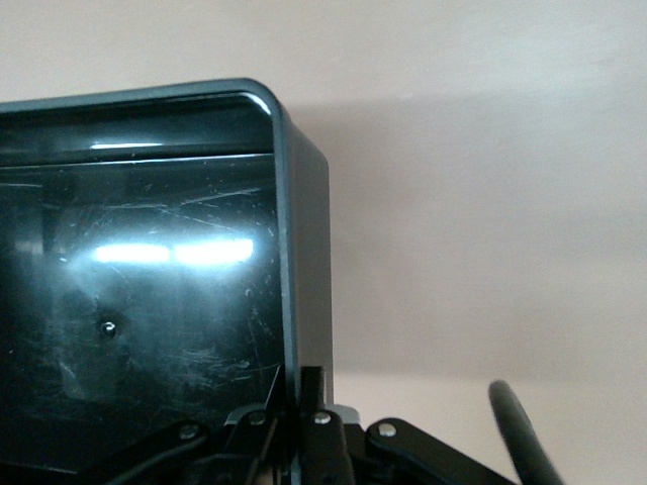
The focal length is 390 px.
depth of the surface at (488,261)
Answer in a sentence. The range from the camera to the surface at (488,261) is 34.3 cm.
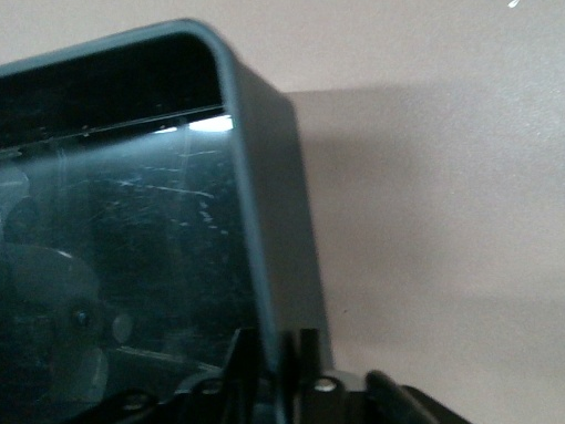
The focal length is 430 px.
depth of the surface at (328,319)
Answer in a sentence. The range from the camera to the surface at (328,319) is 22.6 cm.
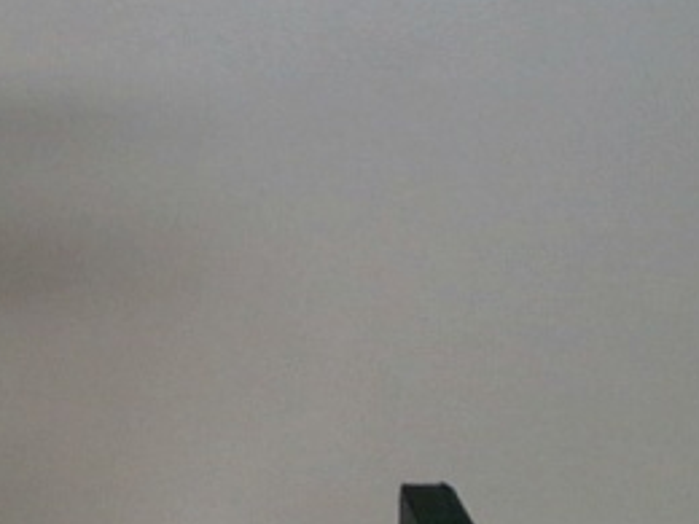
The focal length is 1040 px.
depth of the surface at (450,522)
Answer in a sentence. The range from the camera to the surface at (450,522) is 14.4 cm.
